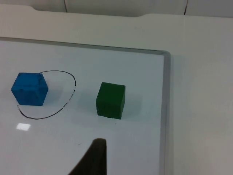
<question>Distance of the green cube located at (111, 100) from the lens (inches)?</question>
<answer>15.9</answer>
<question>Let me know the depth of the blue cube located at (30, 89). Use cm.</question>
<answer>42.9</answer>
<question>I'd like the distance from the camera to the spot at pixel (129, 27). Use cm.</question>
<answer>65.5</answer>
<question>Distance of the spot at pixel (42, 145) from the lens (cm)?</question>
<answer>40.4</answer>
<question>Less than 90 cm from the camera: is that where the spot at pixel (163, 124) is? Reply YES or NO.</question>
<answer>YES</answer>
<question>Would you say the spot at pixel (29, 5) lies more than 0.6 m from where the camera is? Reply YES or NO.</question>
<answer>YES</answer>
